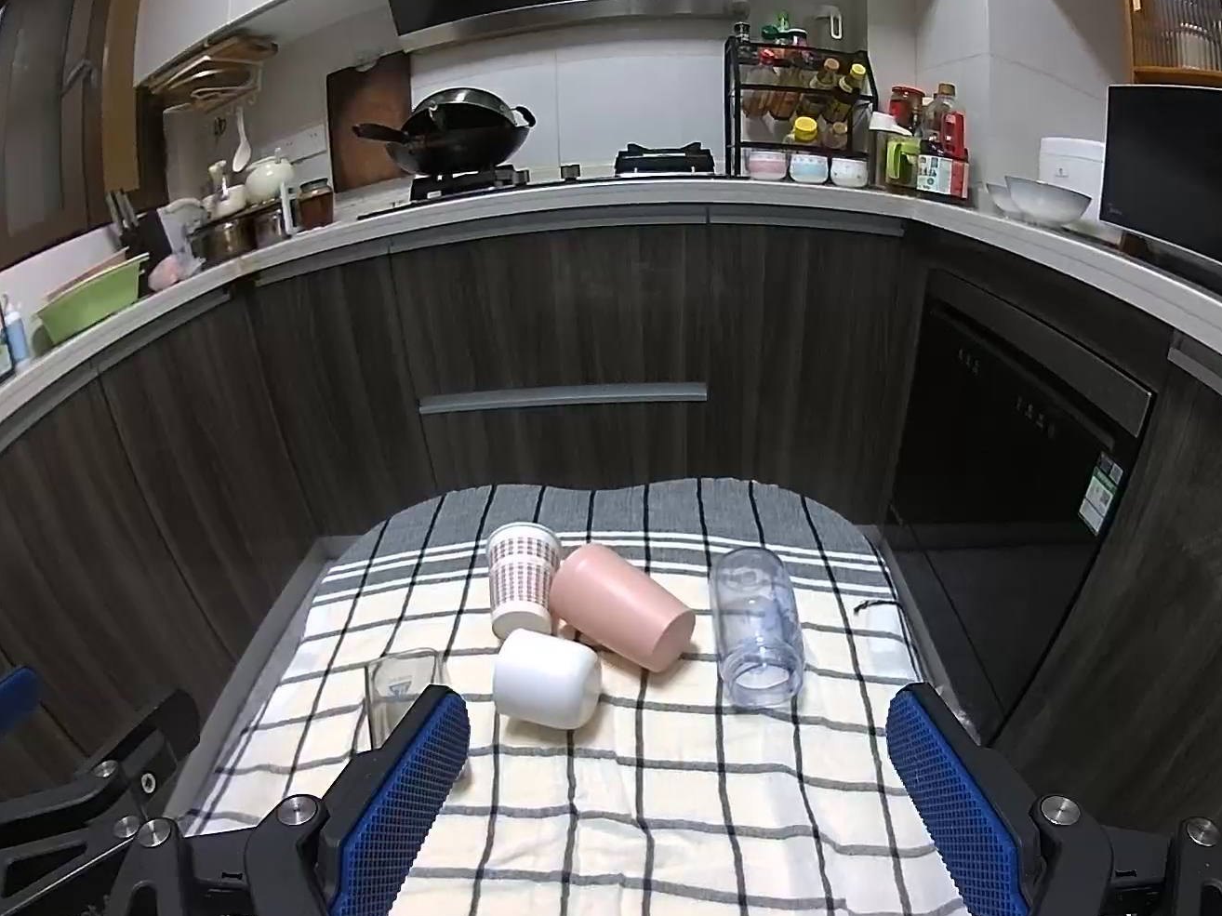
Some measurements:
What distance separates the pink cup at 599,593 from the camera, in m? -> 0.448
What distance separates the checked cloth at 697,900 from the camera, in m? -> 0.300
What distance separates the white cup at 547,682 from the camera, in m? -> 0.380
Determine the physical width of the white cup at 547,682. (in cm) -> 7.8
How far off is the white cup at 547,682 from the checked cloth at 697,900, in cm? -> 17.9
